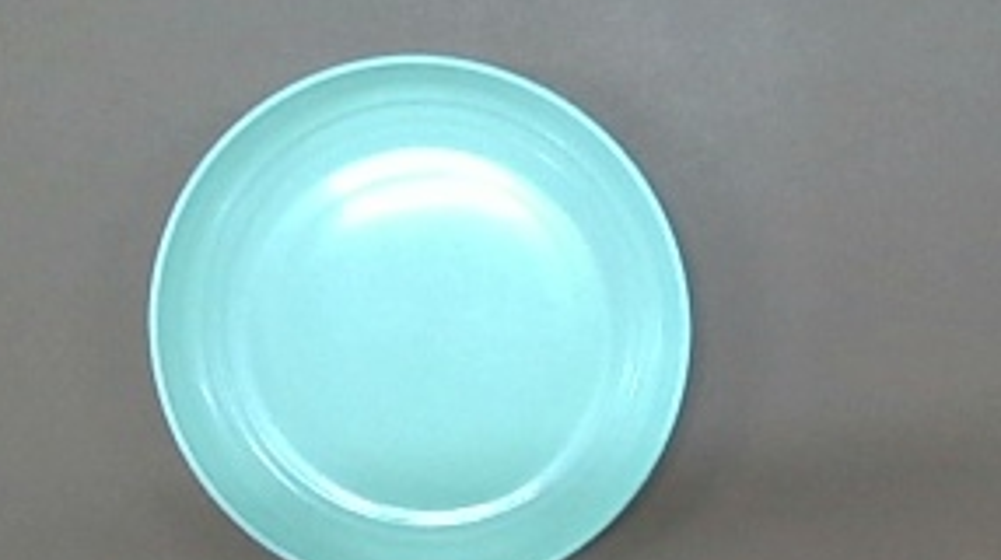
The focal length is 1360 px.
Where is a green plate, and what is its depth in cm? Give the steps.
Location: (421, 299)
Edge pixels: (152, 327), (687, 327)
Apparent span = 687 - 152 = 535 px
True span ≈ 19.7 cm
Depth = focal length * true span / apparent span = 1360 * 19.7 / 535 = 50.1 cm
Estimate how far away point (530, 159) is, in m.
0.499
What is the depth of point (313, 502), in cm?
51.8
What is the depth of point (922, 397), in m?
0.514
